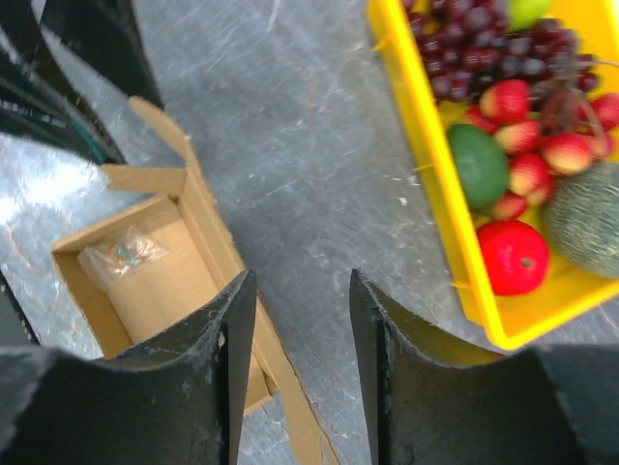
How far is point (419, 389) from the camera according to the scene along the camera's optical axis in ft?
0.21

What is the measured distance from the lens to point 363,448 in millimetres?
377

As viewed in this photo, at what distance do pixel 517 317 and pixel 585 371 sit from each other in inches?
15.31

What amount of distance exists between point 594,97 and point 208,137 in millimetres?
391

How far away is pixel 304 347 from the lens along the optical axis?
363 mm

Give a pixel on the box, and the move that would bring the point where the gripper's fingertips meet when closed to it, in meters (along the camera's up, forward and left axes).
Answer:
[146,291], offset (-0.032, 0.178, 0.138)

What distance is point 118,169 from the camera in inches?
8.53

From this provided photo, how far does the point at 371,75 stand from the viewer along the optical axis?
1.245ft

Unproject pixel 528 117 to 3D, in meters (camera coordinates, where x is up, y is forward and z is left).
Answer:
(0.108, 0.352, -0.207)

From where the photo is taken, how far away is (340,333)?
37.2 centimetres

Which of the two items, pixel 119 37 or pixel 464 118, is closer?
pixel 119 37

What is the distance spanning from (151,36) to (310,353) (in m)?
0.32

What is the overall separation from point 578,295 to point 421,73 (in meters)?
0.27

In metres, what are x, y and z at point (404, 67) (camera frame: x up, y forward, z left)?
(0.143, 0.325, -0.084)

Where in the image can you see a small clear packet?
(121, 255)

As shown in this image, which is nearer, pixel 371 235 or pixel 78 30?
pixel 78 30

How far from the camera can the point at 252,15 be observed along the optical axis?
35.1 centimetres

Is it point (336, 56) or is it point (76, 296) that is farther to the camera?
point (336, 56)

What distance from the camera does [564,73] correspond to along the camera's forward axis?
0.33 metres
